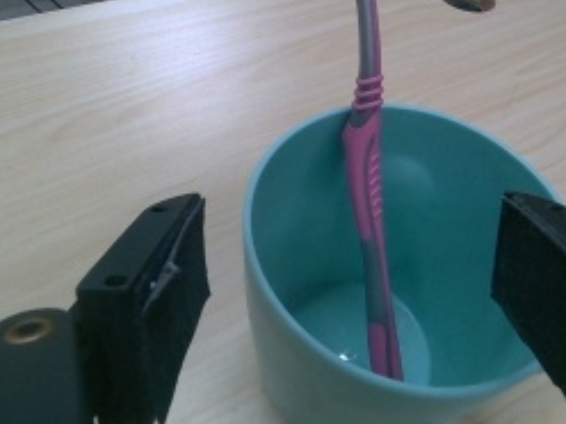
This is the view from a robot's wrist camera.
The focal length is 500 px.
How far away does pixel (265,69) sit from the point where this was shot? Tell me briefly. -> Pixel (265,69) lies at roughly 30.9 cm from the camera.
Which one is less deep in the scene, pixel (446,254) or pixel (288,354)? Tell me briefly. -> Out of pixel (446,254) and pixel (288,354), closest to the camera is pixel (288,354).
What's the depth to pixel (126,395)? Tell me briefly. -> Pixel (126,395) lies at roughly 7.4 cm from the camera.
Depth estimate for pixel (480,286), please. Tell me briefly. -> The depth of pixel (480,286) is 16.9 cm.
quick check: pixel (498,388) or pixel (14,35) closer to cam? Tell me briefly. -> Of pixel (498,388) and pixel (14,35), the camera is closer to pixel (498,388).
What is the distance between pixel (480,286) and pixel (446,254), measured point to point? Tell me briefly. -> distance from pixel (480,286) to pixel (446,254) is roughly 1.7 cm
Pixel (265,69) from pixel (14,35), distance? Tell me briefly. -> The real-world distance between pixel (265,69) and pixel (14,35) is approximately 15.5 cm.
Measure the straight-line distance from pixel (288,354) to pixel (498,388). Tell me briefly. -> Going straight from pixel (288,354) to pixel (498,388) covers 5.1 cm.
